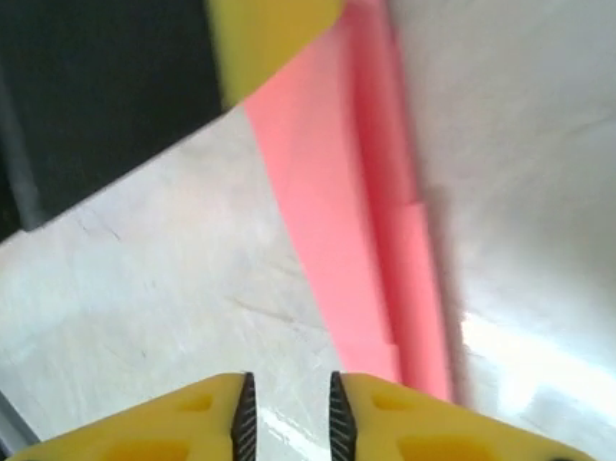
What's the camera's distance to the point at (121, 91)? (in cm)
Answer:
7.8 cm
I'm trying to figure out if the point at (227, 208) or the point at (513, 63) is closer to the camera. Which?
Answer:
the point at (513, 63)
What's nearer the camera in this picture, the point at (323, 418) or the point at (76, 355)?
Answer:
the point at (323, 418)
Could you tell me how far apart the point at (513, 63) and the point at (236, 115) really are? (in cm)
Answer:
8.3 cm
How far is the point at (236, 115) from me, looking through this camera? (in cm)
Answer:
16.7 cm
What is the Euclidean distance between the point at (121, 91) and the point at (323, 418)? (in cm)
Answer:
12.0 cm
